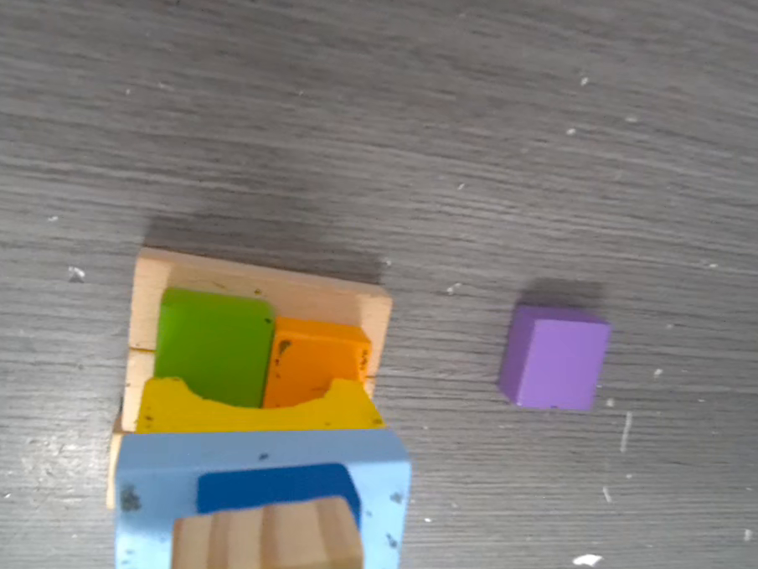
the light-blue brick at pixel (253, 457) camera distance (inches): 4.5
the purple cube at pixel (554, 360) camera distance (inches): 7.4
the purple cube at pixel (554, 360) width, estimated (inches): 1.3
